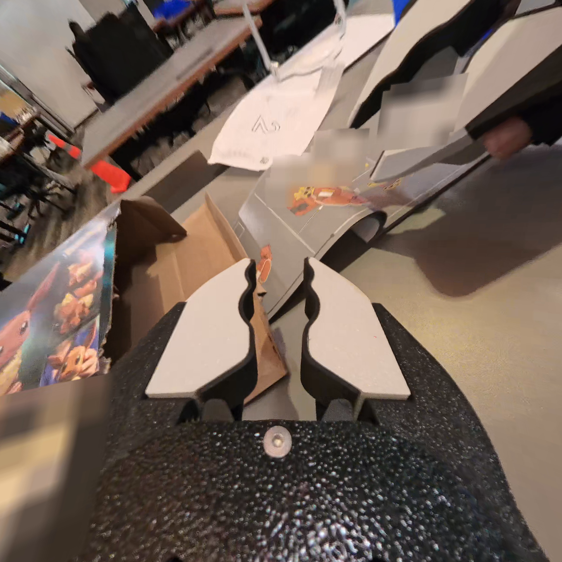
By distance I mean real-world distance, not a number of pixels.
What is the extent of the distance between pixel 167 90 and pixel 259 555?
5.783 ft

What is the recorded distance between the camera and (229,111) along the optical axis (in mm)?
463

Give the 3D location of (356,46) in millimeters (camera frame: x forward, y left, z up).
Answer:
(373, -119, 371)

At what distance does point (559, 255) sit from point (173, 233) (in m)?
0.37

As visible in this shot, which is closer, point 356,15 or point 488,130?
point 488,130

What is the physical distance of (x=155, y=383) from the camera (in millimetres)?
64

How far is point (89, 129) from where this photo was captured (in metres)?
1.65

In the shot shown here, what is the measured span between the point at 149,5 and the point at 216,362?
6.84 m

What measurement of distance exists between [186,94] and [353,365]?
6.466 ft

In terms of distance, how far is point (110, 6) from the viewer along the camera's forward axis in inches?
184.06

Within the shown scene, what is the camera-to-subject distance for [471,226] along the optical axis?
0.581 feet

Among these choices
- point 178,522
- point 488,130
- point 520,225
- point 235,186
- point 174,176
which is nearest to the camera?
point 178,522

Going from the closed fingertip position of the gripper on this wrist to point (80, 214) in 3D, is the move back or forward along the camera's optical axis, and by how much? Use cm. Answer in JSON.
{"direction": "forward", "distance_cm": 288.6}

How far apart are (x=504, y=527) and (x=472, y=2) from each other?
0.19 metres

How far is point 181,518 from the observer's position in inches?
1.55

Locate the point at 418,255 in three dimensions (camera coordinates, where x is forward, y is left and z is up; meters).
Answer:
(0.183, -0.107, 0.020)

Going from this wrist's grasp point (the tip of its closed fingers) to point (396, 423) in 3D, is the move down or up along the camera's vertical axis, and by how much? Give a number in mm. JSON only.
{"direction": "down", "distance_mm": 45}

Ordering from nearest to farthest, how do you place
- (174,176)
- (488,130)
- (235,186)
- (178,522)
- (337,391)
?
(178,522) → (337,391) → (488,130) → (235,186) → (174,176)

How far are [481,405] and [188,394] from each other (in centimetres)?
15.6

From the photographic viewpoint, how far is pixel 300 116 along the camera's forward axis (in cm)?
33.7

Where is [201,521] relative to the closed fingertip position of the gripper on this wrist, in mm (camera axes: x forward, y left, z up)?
(-104, 12, -51)

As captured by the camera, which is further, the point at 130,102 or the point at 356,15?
the point at 130,102

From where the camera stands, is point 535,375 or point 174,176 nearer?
point 535,375

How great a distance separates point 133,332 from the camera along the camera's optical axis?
271mm

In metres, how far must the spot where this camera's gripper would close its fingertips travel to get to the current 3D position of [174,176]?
0.39

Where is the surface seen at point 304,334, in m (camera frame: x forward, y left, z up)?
(0.080, -0.008, -0.018)

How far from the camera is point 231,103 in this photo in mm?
2738
